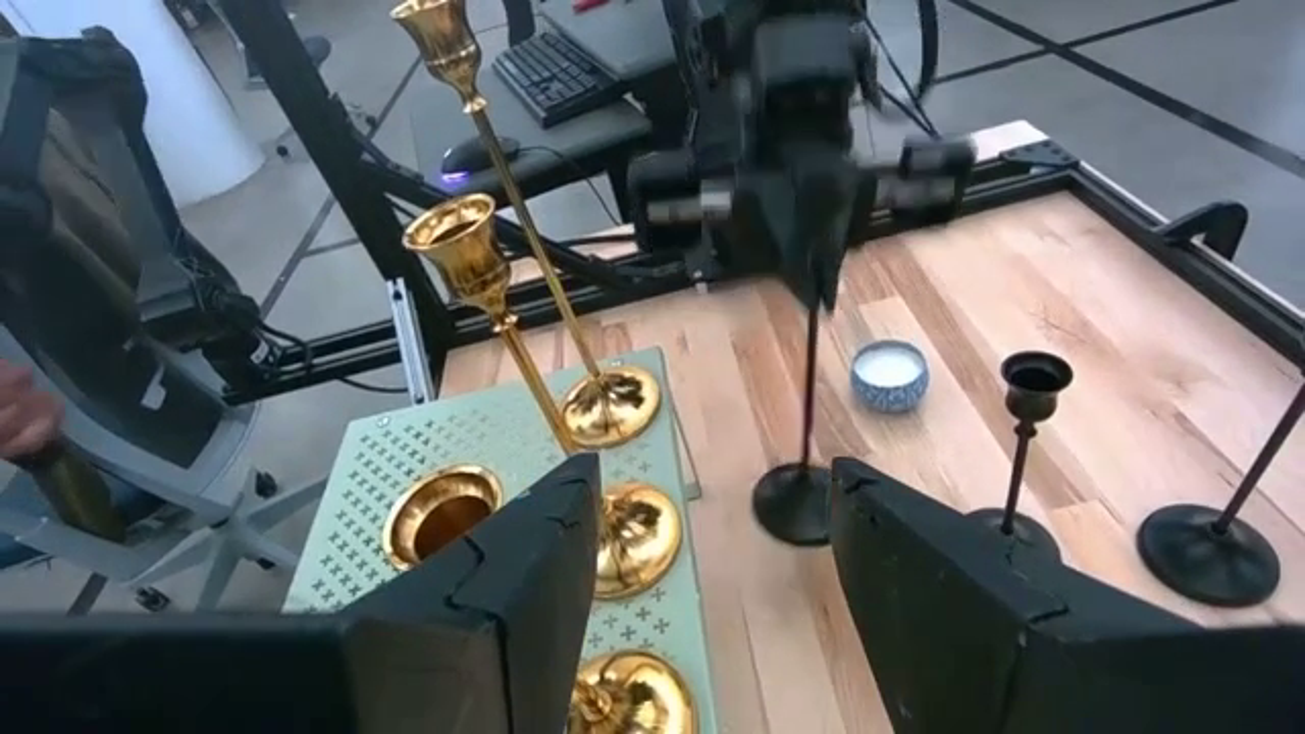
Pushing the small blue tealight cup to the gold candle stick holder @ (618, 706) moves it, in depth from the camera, closer
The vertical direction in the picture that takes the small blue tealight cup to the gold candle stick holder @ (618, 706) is down.
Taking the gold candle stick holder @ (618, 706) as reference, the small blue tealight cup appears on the right side in the photo.
